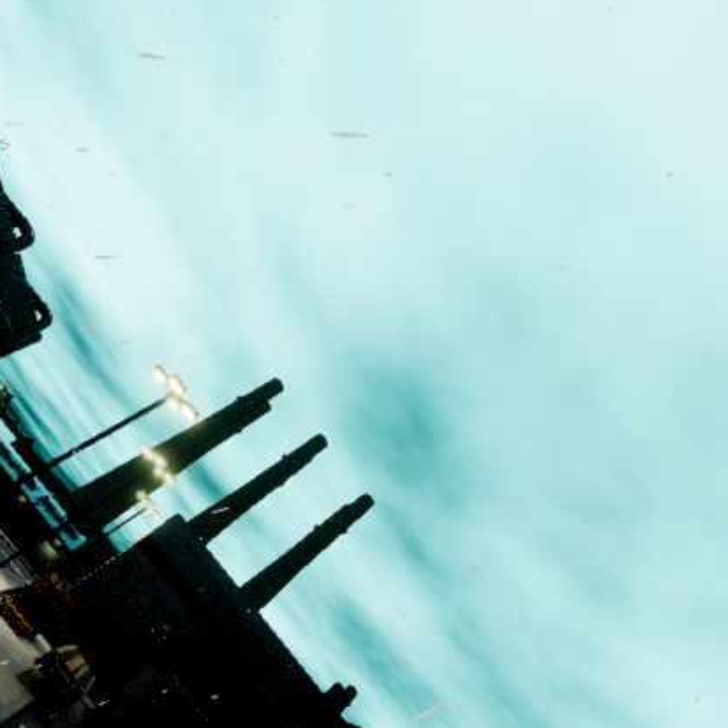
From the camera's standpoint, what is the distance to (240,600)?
1568 inches

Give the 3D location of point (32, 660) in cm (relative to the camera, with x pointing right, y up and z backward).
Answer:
(-1519, -1385, -2537)

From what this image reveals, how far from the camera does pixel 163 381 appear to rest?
22816 mm

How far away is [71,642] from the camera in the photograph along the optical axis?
116ft

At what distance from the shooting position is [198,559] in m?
40.1

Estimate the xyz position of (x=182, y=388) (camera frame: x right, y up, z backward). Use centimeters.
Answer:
(-673, -120, -2169)

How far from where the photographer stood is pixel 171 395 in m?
22.6

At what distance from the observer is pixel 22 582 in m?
50.6

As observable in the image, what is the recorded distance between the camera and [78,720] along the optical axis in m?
26.1

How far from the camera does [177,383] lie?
2170 centimetres

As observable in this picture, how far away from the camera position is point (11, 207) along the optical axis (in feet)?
161
